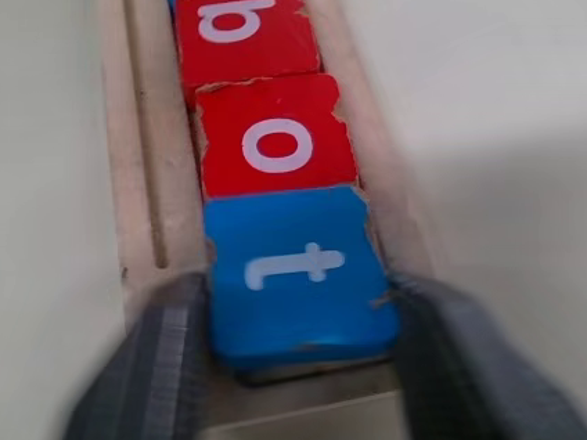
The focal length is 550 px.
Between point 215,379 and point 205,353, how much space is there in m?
0.016

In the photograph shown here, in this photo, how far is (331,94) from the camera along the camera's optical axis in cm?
11.5

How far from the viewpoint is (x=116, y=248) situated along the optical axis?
0.107 meters

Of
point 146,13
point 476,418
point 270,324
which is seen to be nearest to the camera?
point 476,418

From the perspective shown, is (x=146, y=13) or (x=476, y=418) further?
(x=146, y=13)

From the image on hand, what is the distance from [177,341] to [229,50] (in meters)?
0.070

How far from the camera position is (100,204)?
0.364 ft

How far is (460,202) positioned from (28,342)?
0.295 feet

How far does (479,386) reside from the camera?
0.210 feet

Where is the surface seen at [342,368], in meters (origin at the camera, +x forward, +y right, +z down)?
(0.100, 0.009, 0.027)

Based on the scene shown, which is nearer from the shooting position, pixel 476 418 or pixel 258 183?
pixel 476 418

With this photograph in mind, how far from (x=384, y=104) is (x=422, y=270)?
43 mm

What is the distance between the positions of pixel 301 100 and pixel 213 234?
0.115 ft

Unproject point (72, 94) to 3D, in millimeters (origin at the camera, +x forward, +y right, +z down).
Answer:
(122, -51, -29)

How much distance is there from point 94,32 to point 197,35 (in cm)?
2.9

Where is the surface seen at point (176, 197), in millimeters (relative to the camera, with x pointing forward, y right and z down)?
(109, -24, -5)

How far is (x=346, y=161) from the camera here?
10.6cm

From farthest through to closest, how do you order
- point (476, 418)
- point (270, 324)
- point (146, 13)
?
point (146, 13), point (270, 324), point (476, 418)

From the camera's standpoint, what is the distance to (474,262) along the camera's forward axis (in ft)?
0.360

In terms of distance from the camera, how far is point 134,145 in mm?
116

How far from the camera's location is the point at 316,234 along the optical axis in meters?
0.097

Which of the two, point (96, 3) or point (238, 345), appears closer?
point (238, 345)

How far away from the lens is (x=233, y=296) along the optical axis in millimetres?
90
